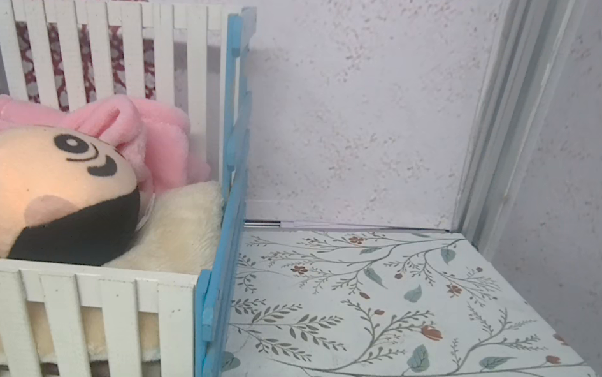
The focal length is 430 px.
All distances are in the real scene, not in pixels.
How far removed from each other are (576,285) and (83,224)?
436 mm

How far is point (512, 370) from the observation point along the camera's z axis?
0.336 metres

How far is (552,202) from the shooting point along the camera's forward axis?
47.8 centimetres

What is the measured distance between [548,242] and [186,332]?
1.311 feet

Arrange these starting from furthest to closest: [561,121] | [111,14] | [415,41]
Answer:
[415,41], [561,121], [111,14]

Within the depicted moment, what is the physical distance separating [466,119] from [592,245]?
0.624 feet

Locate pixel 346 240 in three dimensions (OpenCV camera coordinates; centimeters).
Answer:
(4.7, 5.6, 49.0)

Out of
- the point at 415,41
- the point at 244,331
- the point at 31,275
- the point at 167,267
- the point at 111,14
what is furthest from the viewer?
the point at 415,41

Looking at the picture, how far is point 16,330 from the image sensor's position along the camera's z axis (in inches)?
8.29

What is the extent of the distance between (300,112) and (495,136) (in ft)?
0.715

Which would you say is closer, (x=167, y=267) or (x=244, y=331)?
(x=167, y=267)

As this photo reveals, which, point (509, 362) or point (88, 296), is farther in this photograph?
point (509, 362)

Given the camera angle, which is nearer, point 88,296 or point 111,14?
point 88,296

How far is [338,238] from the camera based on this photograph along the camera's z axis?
1.603 feet

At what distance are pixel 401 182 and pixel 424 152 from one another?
0.041 metres

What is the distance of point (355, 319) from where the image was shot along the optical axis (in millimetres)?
364

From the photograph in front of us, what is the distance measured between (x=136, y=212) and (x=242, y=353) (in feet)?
0.414

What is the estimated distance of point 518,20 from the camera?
510mm

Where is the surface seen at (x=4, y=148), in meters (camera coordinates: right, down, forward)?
(-0.183, -0.024, 0.241)

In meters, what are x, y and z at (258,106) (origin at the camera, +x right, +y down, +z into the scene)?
(-0.054, -0.086, 0.511)

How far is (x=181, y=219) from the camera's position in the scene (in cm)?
29.1

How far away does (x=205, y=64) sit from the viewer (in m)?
0.423

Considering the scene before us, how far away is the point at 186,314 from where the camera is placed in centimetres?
21.3
